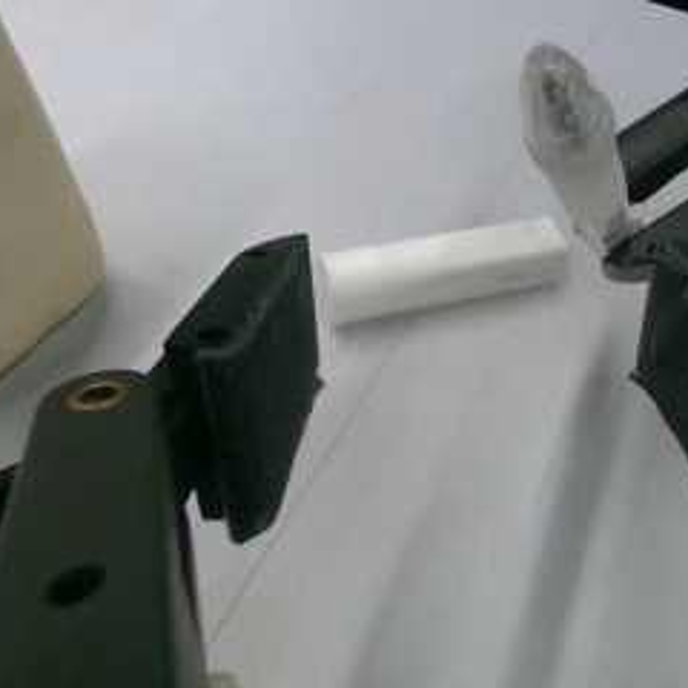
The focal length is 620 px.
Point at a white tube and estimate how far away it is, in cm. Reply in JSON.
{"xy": [500, 259], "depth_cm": 21.7}
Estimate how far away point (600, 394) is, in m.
0.21
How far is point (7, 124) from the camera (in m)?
0.15
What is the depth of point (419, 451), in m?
0.19
